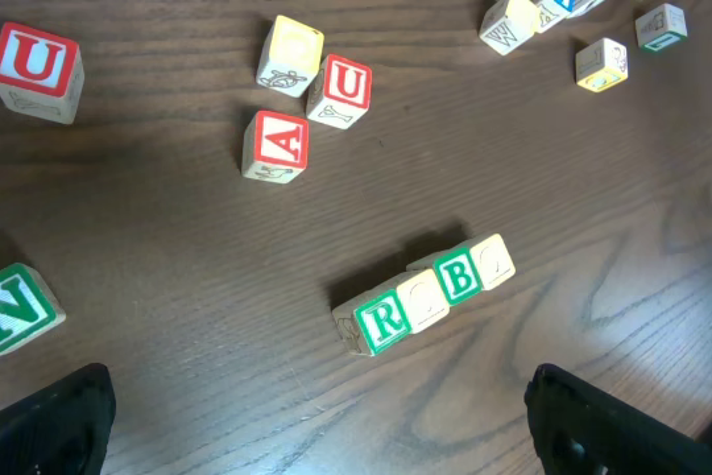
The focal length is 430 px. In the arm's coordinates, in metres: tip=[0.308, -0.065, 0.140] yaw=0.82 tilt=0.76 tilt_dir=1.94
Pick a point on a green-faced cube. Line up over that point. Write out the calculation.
Green-faced cube: pixel (7, 309)
Where the gripper would land: (207, 354)
Gap right in the image ≈ -0.086 m
Gap up in the image ≈ 0.021 m
Image right, in the arm's axes = (cos(yaw), sin(yaw)) = (cos(0.82), sin(0.82)) = (0.682, 0.731)
Image up, in the arm's axes = (-sin(yaw), cos(yaw)) = (-0.731, 0.682)
Move = gap right · image right + gap up · image up = -0.086 · (0.682, 0.731) + 0.021 · (-0.731, 0.682) = (-0.074, -0.049) m
Target = tip + move = (0.308, -0.065) + (-0.074, -0.049) = (0.234, -0.114) m
Length of the move = √((-0.074)² + (-0.049)²) = 0.089 m
Lined up already (within 0.02 m)? 0.089 ≥ 0.02, so no
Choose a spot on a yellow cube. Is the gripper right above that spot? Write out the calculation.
Yellow cube: pixel (601, 60)
Where the gripper would land: (207, 354)
Gap right in the image ≈ 0.314 m
Gap up in the image ≈ 0.245 m
Image right, in the arm's axes = (cos(yaw), sin(yaw)) = (cos(0.82), sin(0.82)) = (0.682, 0.731)
Image up, in the arm's axes = (-sin(yaw), cos(yaw)) = (-0.731, 0.682)
Move = gap right · image right + gap up · image up = 0.314 · (0.682, 0.731) + 0.245 · (-0.731, 0.682) = (0.035, 0.397) m
Target = tip + move = (0.308, -0.065) + (0.035, 0.397) = (0.343, 0.332) m
Length of the move = √(0.035² + 0.397²) = 0.399 m
Lined up (within 0.02 m)? 0.399 ≥ 0.02, so no
